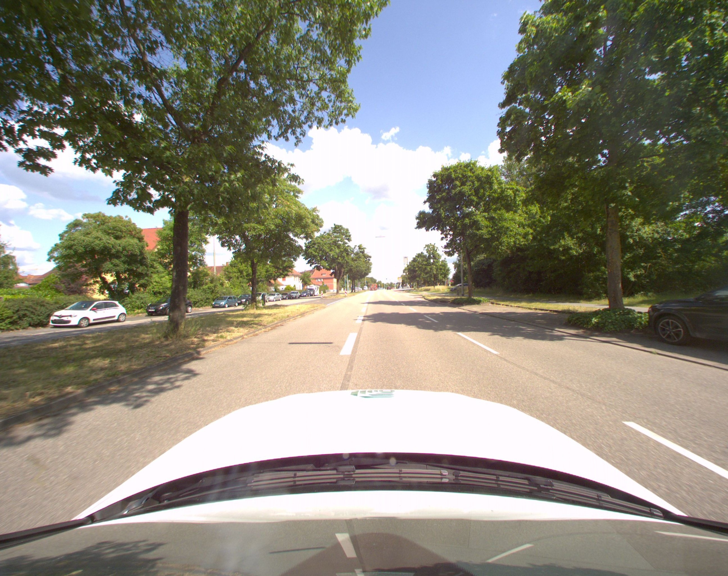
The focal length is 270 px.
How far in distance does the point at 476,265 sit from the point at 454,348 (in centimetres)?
3754

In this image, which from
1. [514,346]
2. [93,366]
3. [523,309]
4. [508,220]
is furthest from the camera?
[508,220]

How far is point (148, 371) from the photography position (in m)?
5.11

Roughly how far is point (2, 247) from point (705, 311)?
29118mm

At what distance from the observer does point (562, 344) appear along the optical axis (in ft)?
24.0

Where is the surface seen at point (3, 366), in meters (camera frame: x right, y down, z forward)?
(-7.74, 1.68, 5.77)

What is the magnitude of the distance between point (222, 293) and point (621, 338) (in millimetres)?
37815

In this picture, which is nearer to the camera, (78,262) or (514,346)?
(514,346)

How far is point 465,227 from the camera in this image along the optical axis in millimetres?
20471

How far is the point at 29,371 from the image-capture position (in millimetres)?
5167

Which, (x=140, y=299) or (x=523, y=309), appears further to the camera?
(x=140, y=299)

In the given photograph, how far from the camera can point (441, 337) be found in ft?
28.3

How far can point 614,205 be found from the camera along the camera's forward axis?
8565 millimetres

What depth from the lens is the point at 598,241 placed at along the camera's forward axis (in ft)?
62.2

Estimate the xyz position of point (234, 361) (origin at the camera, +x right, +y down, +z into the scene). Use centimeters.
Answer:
(-304, 167, 614)

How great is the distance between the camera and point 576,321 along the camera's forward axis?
9701mm

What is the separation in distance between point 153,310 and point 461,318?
24.0m

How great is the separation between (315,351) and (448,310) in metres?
13.5

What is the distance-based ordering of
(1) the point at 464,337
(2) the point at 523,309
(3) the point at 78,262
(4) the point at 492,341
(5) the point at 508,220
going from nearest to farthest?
(4) the point at 492,341, (1) the point at 464,337, (2) the point at 523,309, (5) the point at 508,220, (3) the point at 78,262

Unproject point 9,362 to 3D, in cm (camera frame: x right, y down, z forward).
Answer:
(-781, 164, 592)

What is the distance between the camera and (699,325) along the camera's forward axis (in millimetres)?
6056

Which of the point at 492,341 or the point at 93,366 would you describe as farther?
the point at 492,341

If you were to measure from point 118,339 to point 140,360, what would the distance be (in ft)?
13.8
